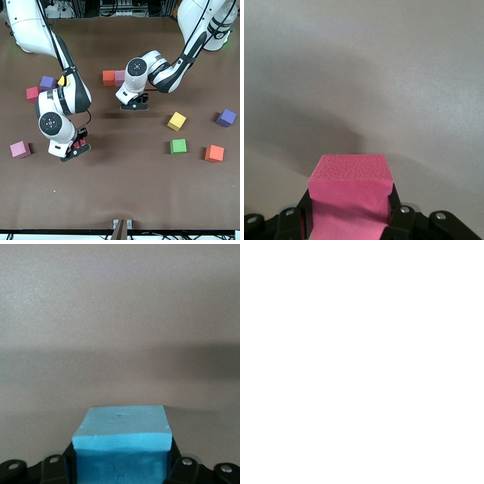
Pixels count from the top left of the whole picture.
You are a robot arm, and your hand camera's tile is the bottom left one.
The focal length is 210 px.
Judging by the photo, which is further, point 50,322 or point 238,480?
point 50,322

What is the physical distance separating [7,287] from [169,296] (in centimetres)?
12.3

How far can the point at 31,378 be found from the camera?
0.177 m

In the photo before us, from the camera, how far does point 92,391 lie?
6.88 inches

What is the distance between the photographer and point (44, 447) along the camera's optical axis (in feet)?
0.615

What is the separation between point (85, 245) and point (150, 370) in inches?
4.13

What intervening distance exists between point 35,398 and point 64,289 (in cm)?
9.1

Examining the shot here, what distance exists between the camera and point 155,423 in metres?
0.137

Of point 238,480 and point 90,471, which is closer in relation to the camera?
point 238,480

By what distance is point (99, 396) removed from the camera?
17.5cm

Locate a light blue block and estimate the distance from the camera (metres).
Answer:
(122, 450), 0.124 metres

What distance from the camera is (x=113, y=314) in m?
0.162

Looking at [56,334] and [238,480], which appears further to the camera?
[56,334]

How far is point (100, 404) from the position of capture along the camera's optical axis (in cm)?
17.6

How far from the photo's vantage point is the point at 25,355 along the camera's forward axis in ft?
0.571

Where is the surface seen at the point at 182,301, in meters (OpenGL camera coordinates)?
(0.047, 0.047, -0.156)

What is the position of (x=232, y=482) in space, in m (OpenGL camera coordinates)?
(0.052, -0.055, -0.090)

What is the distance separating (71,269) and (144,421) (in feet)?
0.405
